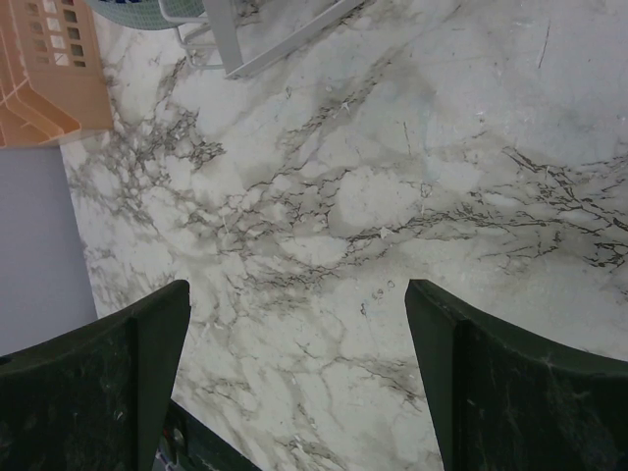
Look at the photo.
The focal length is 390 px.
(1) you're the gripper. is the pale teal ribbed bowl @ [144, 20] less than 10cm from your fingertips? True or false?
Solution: False.
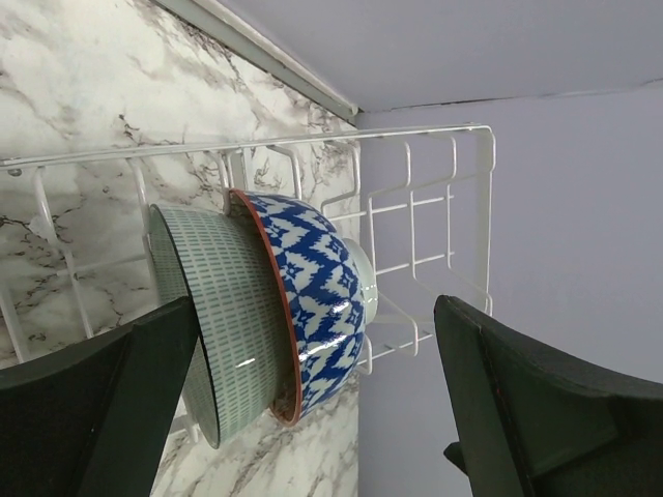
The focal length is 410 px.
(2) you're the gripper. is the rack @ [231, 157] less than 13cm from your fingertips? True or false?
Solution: False.
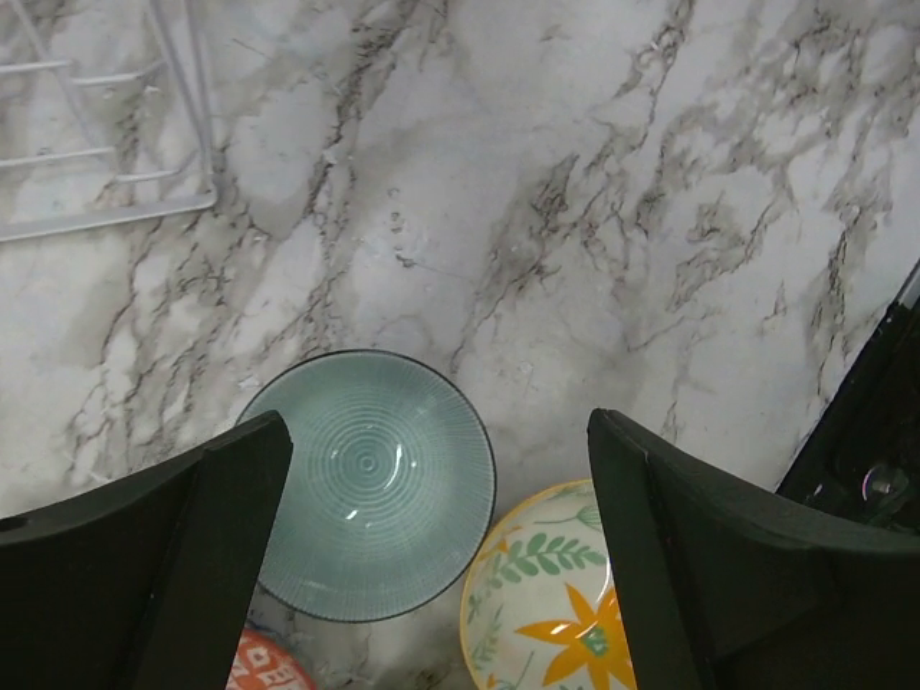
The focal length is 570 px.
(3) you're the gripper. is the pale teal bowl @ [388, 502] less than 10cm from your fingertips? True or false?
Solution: False.
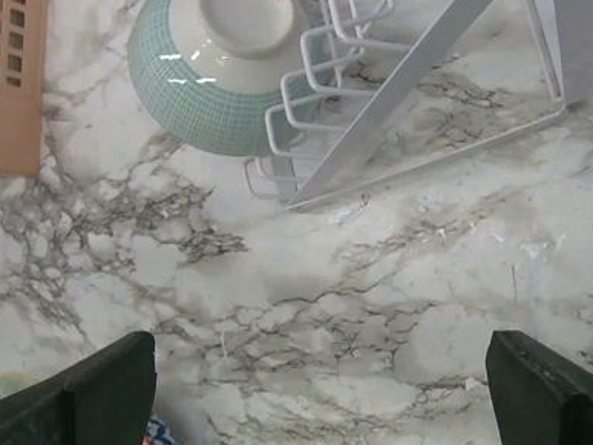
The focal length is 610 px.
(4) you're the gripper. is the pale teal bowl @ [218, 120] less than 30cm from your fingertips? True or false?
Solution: True.
